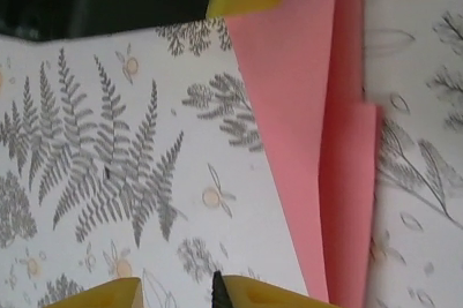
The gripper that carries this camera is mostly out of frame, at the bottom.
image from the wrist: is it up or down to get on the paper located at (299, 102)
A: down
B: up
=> B
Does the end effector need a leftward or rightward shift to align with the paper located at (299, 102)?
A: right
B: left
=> A
